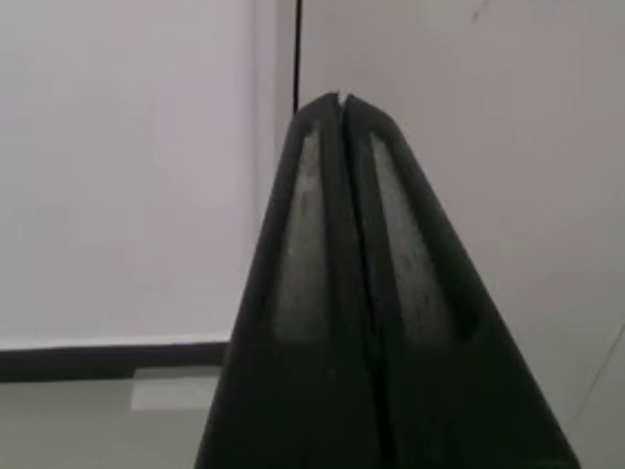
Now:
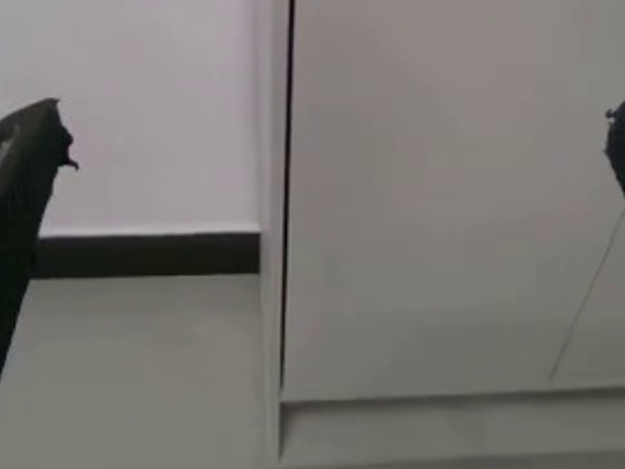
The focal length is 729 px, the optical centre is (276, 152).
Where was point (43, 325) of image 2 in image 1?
[56, 427]
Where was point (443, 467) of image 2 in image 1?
out of view
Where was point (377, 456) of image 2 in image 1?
out of view
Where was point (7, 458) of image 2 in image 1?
out of view
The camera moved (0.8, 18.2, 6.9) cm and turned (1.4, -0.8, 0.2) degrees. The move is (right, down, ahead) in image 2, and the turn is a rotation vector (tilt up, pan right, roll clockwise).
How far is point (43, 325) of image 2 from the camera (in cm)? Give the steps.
Match in image 1: (56, 427)
Lens distortion: small
With the camera's turn undone = (56, 427) rotated by (-1.4, 0.8, -0.2) degrees = (66, 447)
Parallax in y = 447 − 325 = 122 px
Pixels from centre = 447 − 152 = 295 px
Depth = (focal length × move down − pixels from centre × move ahead) / parallax = (729 × 18.2 − 295 × 6.9) / 122 = (13267.8 − 2035.5) / 122 = 11232.3 / 122 = 92.1 cm
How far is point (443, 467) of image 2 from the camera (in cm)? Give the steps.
Match in image 1: out of view, so can't triangulate
Estimated depth ≈ 81.5 cm
